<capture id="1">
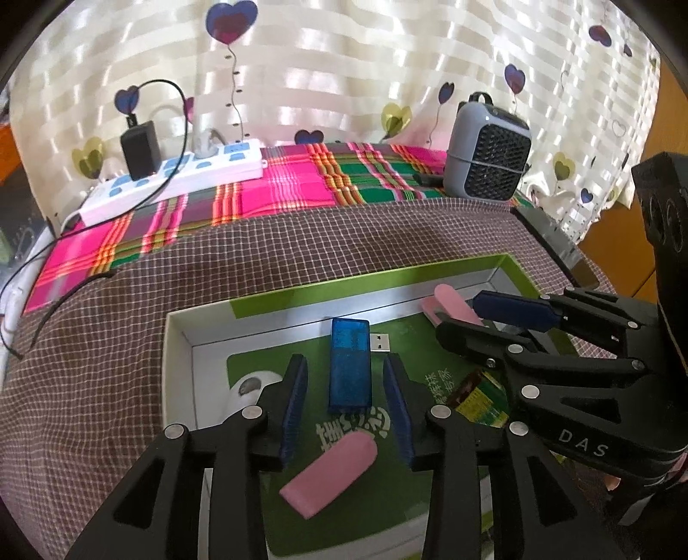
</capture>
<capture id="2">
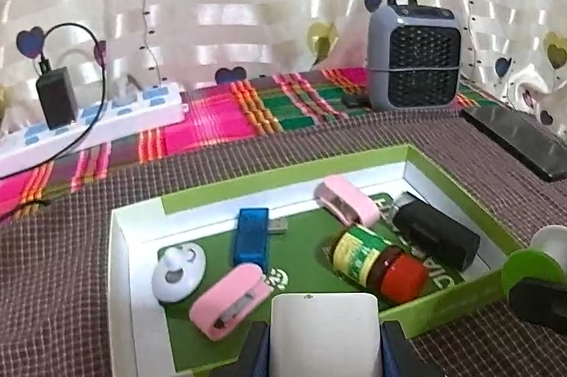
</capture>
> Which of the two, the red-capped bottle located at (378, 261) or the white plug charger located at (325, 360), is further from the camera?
the red-capped bottle
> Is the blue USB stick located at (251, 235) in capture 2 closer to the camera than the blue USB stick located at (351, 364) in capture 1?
no
